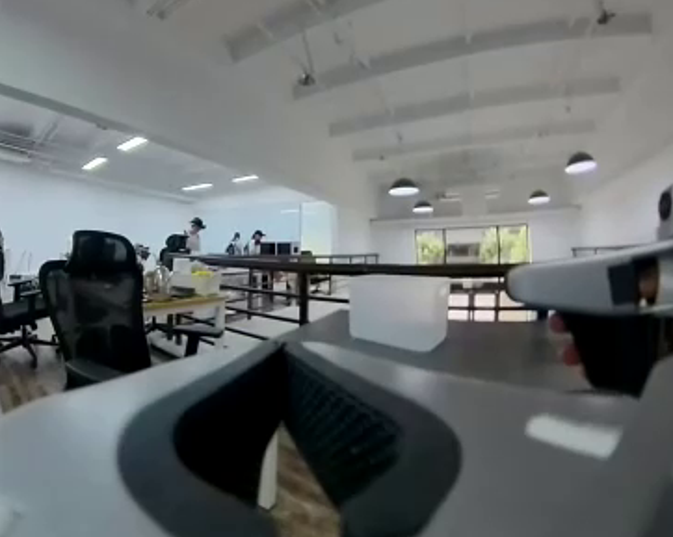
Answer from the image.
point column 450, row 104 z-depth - 4.35 m
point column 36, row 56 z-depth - 0.87 m
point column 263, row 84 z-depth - 3.36 m
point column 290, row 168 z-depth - 4.21 m
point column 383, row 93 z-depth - 4.12 m
